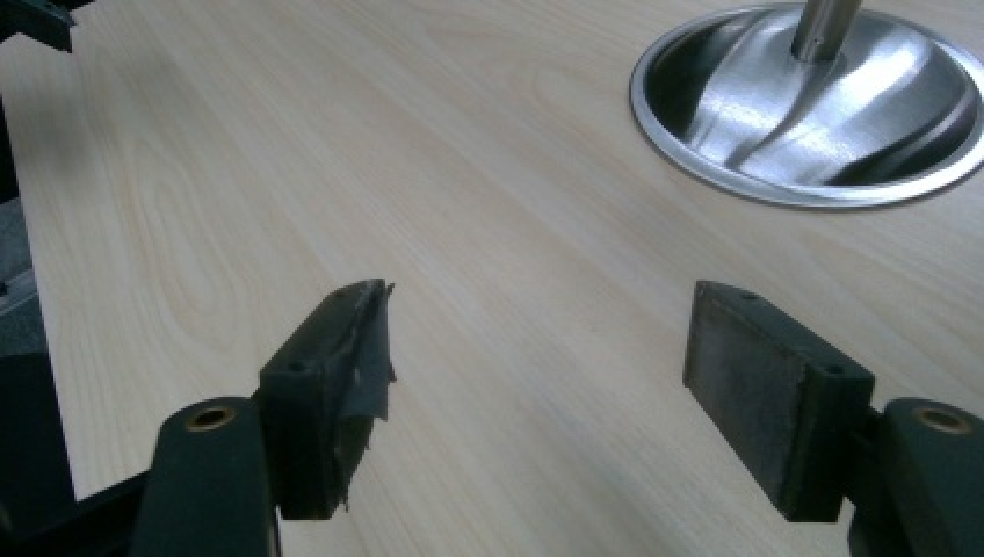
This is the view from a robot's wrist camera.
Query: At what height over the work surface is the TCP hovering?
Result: I'd estimate 6.1cm.
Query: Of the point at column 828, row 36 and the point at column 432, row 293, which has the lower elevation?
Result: The point at column 432, row 293 is lower.
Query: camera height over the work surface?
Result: It's 15.8cm up.
